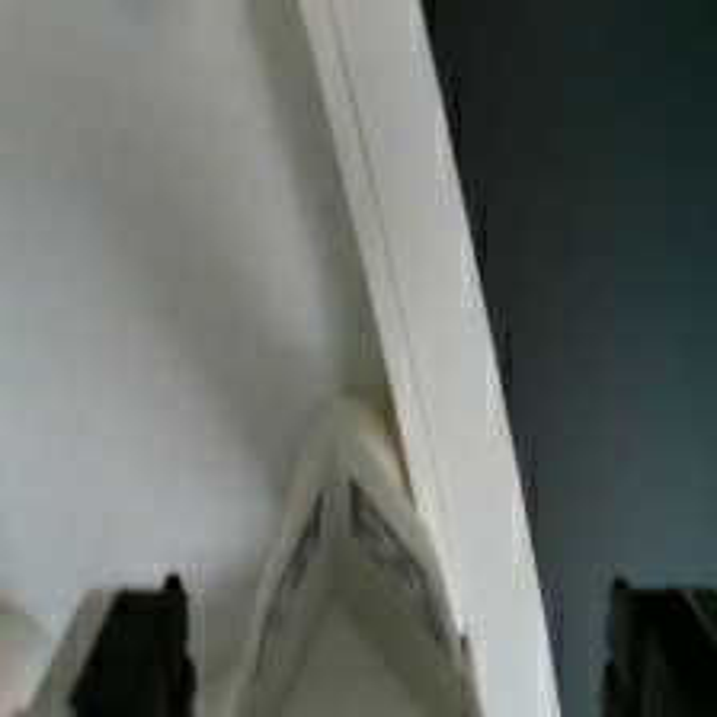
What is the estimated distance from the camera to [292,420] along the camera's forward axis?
0.16 m

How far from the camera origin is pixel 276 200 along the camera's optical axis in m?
0.15

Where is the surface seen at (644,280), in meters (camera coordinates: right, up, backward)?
(0.088, 0.013, -0.159)

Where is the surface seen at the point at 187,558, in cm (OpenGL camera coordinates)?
(-5.6, -3.7, -16.1)

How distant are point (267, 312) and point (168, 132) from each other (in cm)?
4.2

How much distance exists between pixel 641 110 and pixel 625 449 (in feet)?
0.20

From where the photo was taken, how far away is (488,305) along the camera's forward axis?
0.521 feet

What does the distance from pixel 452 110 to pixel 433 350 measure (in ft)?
0.16

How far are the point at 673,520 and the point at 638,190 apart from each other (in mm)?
62

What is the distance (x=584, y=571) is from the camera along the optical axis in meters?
0.17

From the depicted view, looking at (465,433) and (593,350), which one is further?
(593,350)

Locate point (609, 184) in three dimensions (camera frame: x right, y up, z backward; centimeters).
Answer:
(7.6, 2.9, -15.7)

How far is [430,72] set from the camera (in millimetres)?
125

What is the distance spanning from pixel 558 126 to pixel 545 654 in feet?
0.29

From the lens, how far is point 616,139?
15.6cm

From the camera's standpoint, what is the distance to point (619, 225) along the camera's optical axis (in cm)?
15.8

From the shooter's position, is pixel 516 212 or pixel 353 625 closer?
pixel 353 625

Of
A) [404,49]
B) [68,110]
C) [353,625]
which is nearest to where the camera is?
[353,625]

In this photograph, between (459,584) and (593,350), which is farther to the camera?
(593,350)

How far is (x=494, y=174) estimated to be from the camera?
15.6 centimetres

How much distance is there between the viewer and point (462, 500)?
0.442 ft

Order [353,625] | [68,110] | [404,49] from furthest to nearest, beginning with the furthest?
1. [68,110]
2. [404,49]
3. [353,625]
